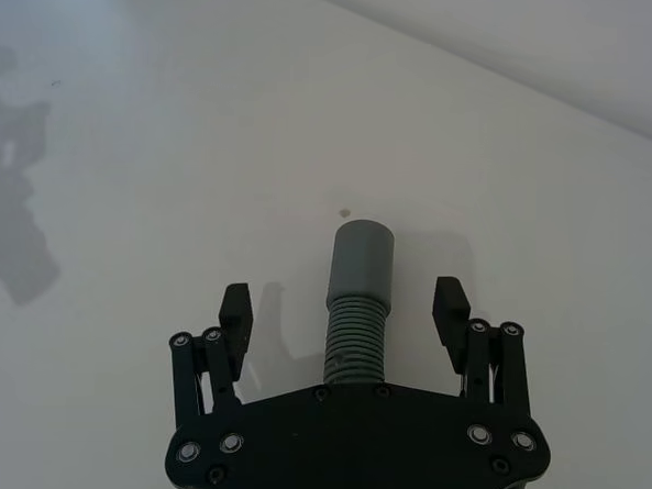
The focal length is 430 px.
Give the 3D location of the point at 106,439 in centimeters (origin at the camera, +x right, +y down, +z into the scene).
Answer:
(-9.0, 8.0, 17.6)

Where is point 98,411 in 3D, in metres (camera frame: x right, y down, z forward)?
(-0.097, 0.071, 0.183)

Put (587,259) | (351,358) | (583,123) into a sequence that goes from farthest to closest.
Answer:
(583,123)
(587,259)
(351,358)

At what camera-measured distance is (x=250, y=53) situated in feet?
1.015

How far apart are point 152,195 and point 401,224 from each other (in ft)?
0.464

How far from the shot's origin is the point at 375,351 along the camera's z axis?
0.521ft

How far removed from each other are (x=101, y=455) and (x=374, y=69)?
26.0 cm

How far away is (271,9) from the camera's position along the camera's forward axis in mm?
339

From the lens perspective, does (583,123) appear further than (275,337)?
Yes

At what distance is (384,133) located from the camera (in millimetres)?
252

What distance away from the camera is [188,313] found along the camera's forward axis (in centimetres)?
20.5

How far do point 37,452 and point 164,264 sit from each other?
9.5cm

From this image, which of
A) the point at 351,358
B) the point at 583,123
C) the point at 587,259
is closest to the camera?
the point at 351,358

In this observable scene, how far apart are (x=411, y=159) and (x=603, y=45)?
0.127 metres

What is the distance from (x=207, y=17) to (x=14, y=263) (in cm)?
23.4

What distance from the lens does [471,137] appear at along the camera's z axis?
241mm

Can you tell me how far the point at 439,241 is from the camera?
209 millimetres

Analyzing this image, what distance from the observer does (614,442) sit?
153mm

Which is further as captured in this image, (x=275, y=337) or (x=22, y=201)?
(x=22, y=201)

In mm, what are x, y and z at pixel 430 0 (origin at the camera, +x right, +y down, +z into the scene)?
(73, -170, 297)

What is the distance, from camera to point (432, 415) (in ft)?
0.355

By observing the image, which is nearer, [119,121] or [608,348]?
[608,348]

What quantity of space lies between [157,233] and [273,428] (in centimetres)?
15.7
